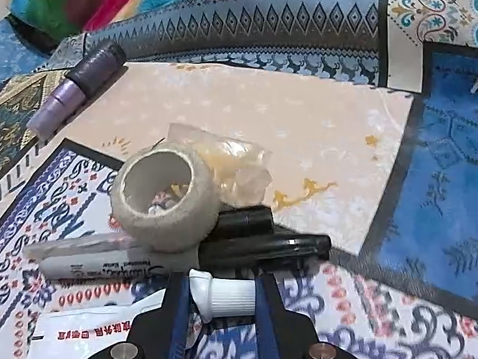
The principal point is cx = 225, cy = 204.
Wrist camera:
Estimate the offset from the camera to the tape roll in cm, expressed along x right, y down, z forward.
-1.8, -1.2, 12.6
